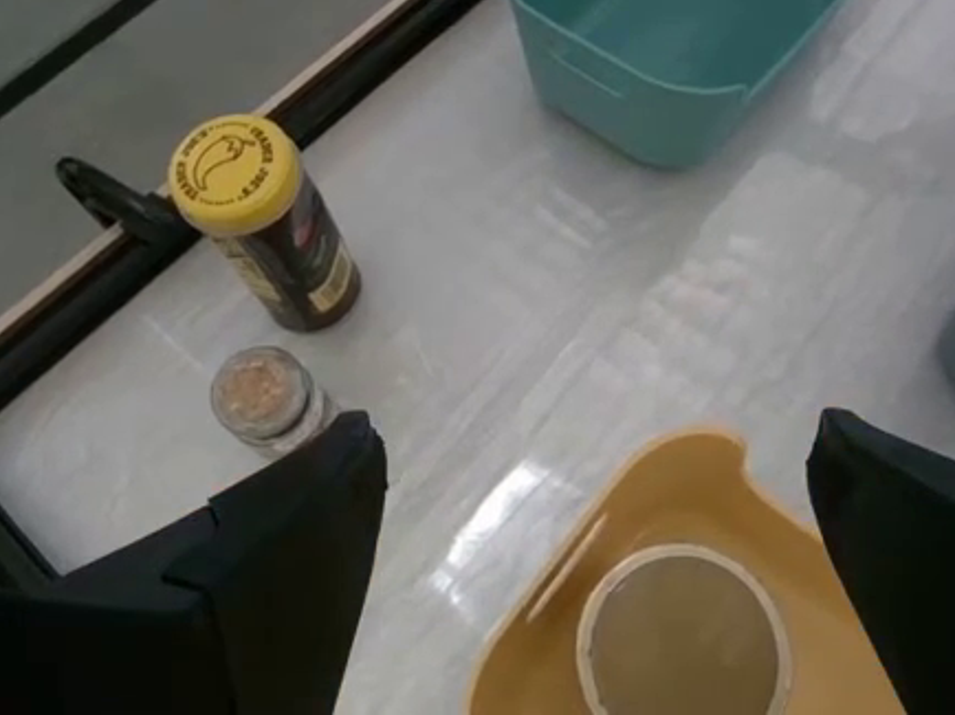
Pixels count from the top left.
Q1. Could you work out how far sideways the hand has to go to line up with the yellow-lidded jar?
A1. left: 12.0cm

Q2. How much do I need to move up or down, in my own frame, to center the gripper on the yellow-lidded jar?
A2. up: 1.3cm

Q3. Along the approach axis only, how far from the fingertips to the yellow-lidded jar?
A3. 17.4cm

